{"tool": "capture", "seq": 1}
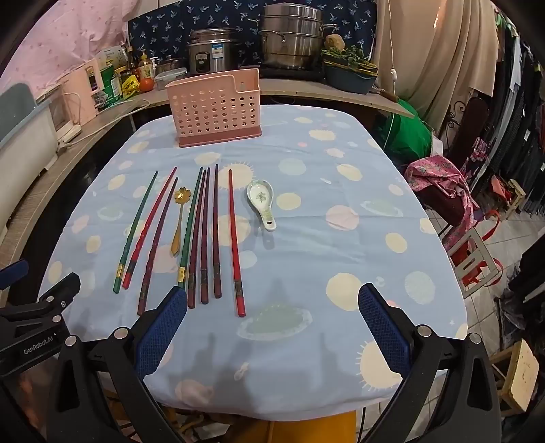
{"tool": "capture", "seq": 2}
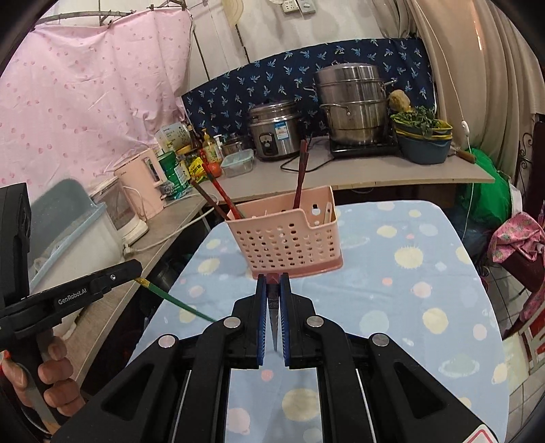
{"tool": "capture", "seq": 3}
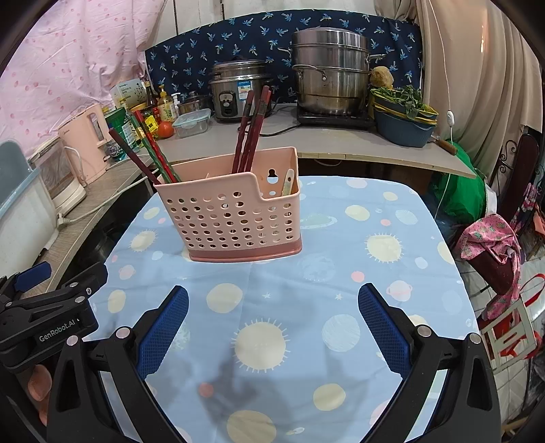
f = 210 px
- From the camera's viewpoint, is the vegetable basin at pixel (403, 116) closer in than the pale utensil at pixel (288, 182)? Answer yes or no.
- No.
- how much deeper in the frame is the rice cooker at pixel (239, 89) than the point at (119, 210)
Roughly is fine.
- Roughly 94 millimeters.
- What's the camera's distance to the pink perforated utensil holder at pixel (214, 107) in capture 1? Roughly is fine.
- 352 millimeters, roughly.
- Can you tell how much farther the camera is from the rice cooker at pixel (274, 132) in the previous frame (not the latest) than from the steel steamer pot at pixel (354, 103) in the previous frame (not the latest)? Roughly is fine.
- The rice cooker at pixel (274, 132) in the previous frame (not the latest) is 222 millimeters farther back.
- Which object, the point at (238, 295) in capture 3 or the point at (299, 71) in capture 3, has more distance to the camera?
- The point at (299, 71) in capture 3, it's more distant.
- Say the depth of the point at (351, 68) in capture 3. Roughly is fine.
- Looks like 494 millimeters.
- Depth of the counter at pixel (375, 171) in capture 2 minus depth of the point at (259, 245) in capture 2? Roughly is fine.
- 247 millimeters farther.
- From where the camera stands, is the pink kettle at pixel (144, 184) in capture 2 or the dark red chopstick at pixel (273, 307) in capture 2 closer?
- Going with the dark red chopstick.
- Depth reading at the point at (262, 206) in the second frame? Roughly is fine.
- 396 millimeters.
